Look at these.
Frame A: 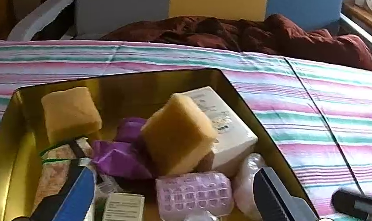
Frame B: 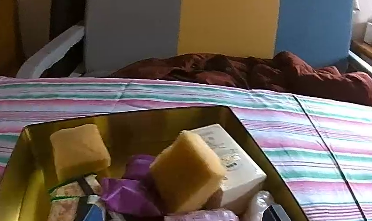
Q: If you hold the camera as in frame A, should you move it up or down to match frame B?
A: up
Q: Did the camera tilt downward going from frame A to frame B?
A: no
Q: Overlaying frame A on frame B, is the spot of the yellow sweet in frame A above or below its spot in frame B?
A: above
